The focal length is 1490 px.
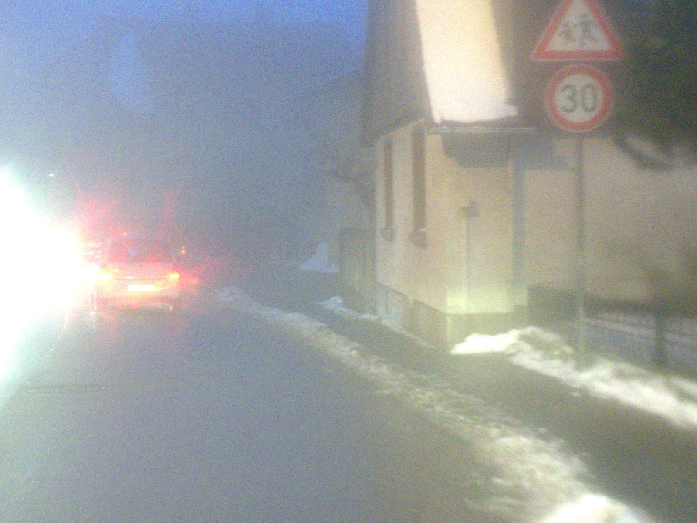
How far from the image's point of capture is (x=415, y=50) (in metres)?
19.6

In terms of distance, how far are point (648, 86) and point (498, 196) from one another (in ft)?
12.1

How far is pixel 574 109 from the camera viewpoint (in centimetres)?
1314

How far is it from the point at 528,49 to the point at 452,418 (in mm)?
5893

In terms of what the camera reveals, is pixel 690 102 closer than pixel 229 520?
No

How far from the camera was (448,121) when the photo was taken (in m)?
16.1

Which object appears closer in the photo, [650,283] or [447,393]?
[447,393]

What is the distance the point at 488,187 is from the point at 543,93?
3341mm

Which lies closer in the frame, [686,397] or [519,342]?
[686,397]

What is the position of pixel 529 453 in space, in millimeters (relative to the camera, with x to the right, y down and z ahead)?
(1135, 1196, 9410)

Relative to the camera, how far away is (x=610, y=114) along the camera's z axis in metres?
13.0

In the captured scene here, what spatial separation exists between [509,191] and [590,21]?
360cm

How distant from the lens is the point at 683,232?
16.6 meters

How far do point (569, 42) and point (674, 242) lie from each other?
4235mm

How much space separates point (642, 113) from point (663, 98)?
73.8 inches

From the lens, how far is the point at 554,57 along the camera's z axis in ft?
43.1

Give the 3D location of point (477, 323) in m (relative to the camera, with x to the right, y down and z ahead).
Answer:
(1.43, 0.67, 16.50)

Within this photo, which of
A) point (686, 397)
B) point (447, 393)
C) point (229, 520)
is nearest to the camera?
point (229, 520)

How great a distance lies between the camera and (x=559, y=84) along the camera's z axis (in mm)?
13081

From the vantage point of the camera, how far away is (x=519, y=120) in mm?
16107

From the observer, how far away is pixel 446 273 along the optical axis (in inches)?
685

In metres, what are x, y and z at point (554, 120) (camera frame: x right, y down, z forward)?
(1.81, -1.24, 13.15)

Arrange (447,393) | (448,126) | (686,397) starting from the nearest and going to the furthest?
(686,397) < (447,393) < (448,126)
